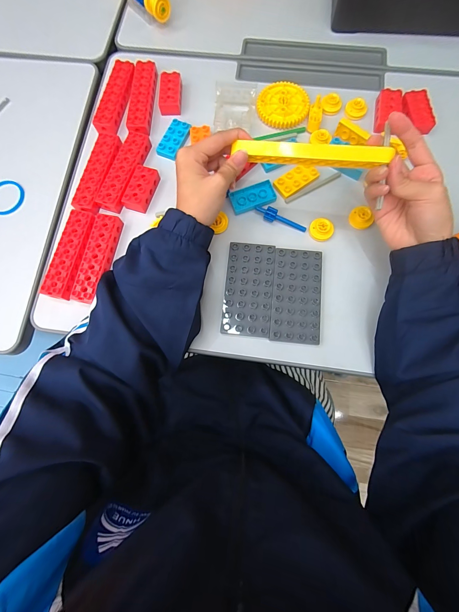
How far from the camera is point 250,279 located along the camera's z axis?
36.0 centimetres

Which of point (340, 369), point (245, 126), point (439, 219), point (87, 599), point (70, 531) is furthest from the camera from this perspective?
point (245, 126)

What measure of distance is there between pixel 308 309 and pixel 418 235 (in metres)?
0.141

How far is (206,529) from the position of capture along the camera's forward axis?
0.241 m

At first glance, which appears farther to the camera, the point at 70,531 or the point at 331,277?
the point at 331,277

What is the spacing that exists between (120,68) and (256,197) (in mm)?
314

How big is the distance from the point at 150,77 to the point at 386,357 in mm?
536

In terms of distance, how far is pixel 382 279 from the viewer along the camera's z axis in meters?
0.360

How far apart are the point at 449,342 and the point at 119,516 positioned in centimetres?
37.7

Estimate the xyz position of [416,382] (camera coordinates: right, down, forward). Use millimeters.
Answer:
(206, 84, 299)

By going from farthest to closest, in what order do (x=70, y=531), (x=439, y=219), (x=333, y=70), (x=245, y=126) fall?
1. (x=333, y=70)
2. (x=245, y=126)
3. (x=439, y=219)
4. (x=70, y=531)

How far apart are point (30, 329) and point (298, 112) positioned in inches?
19.95

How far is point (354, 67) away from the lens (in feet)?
1.507

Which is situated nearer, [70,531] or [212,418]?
[70,531]

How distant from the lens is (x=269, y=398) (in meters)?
0.454

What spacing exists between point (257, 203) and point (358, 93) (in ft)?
0.839

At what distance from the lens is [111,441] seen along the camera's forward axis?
0.921 ft

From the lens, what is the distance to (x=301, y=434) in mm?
421

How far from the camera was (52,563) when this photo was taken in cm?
19.0

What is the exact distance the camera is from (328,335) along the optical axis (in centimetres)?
35.2

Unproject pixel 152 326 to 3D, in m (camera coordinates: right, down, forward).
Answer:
(-0.088, 0.023, 0.307)

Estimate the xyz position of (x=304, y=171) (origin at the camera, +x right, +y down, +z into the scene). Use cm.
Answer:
(10.8, -19.4, 39.3)

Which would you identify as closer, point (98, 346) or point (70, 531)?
point (70, 531)
